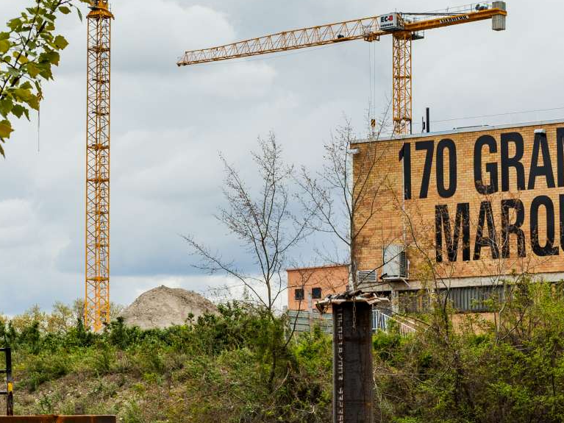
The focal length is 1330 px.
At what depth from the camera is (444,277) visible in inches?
1801

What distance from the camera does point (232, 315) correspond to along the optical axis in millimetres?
37367

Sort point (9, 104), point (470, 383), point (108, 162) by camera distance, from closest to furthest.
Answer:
point (9, 104) < point (470, 383) < point (108, 162)

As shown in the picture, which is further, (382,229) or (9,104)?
(382,229)

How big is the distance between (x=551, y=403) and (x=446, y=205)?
702 inches

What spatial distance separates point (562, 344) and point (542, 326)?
0.68 m

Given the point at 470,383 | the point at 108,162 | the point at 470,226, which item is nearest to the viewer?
the point at 470,383

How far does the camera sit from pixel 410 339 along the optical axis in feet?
116

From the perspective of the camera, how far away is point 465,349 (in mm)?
34004

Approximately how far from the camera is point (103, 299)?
76121mm

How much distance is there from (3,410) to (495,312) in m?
13.6

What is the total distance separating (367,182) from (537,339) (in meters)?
7.55

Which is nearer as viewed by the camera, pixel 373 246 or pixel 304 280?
pixel 304 280

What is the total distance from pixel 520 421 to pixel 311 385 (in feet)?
18.4

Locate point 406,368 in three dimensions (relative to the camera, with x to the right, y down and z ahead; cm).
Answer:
(325, 412, 3462)

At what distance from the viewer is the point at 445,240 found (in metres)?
49.4

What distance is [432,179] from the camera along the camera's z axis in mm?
49817

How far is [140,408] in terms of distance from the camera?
39173mm

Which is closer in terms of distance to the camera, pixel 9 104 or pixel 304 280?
pixel 9 104

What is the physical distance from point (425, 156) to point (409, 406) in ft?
58.5

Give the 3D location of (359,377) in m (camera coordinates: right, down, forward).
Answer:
(0.63, 1.35, 10.70)

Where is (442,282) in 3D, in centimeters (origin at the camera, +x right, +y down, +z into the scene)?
(499, 223, 4136)

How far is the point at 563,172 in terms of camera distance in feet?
156
